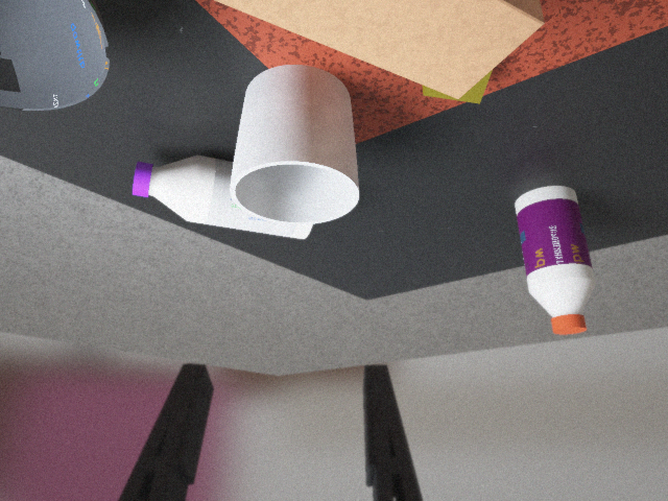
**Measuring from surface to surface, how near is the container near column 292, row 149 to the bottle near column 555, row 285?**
roughly 23 centimetres

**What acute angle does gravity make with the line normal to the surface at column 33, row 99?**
roughly 72°

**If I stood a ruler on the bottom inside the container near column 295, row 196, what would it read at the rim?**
roughly 8 centimetres

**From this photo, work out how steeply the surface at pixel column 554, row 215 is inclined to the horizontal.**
roughly 90°

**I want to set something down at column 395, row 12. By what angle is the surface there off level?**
roughly 0°

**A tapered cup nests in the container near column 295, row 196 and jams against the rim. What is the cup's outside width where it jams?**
roughly 9 centimetres

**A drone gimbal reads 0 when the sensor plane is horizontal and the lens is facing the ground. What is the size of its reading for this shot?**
roughly 67°

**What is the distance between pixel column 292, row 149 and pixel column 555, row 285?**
roughly 31 centimetres

